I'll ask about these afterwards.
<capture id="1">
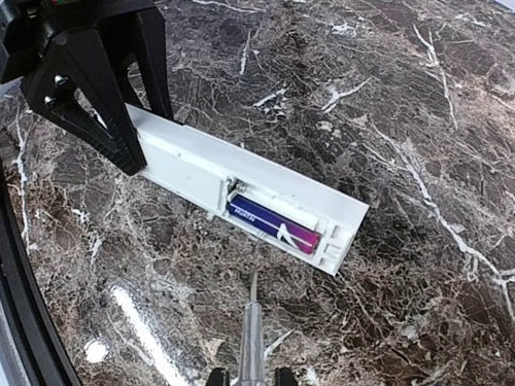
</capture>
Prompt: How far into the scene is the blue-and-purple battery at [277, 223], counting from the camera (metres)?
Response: around 0.15 m

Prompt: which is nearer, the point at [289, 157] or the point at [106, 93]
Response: the point at [106, 93]

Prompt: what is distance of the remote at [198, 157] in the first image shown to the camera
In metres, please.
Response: around 0.16 m

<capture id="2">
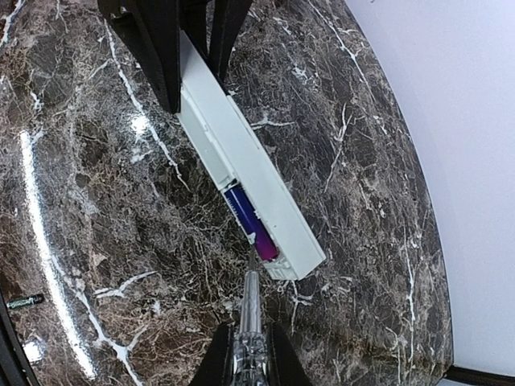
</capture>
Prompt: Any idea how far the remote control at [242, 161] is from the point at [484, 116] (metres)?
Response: around 0.51 m

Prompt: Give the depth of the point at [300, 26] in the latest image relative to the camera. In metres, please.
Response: around 0.43 m

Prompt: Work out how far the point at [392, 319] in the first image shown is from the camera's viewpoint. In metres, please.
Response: around 0.24 m

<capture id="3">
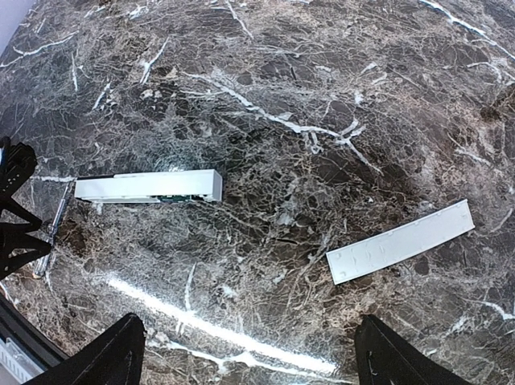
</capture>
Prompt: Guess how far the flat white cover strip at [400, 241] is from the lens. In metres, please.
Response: around 0.21 m

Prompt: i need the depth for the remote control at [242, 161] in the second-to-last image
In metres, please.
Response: around 0.13 m

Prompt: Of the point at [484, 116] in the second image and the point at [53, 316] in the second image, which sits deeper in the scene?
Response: the point at [484, 116] in the second image

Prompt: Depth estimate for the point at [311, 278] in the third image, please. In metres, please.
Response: around 0.22 m

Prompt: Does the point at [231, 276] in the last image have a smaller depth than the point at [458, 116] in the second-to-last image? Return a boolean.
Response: true

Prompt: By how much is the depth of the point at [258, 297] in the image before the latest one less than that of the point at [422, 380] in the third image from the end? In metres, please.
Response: 0.11 m

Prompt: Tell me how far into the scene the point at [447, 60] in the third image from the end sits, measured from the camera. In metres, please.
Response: around 0.35 m

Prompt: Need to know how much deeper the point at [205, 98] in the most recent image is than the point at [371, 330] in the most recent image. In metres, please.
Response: around 0.19 m

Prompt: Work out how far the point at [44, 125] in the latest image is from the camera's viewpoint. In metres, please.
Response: around 0.31 m

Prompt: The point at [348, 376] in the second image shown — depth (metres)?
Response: around 0.34 m

